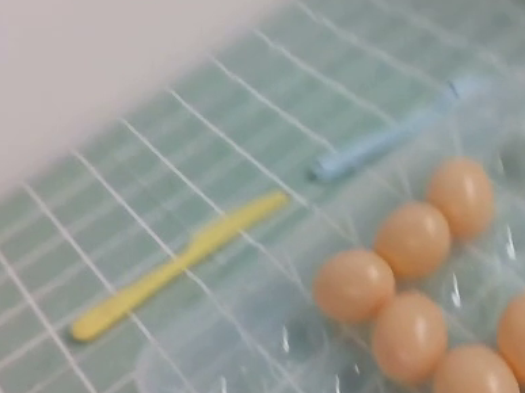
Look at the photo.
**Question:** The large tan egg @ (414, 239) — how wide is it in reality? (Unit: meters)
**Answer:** I'd say 0.044 meters.

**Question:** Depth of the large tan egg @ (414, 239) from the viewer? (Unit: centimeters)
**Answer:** Somewhere near 50.8 centimeters.

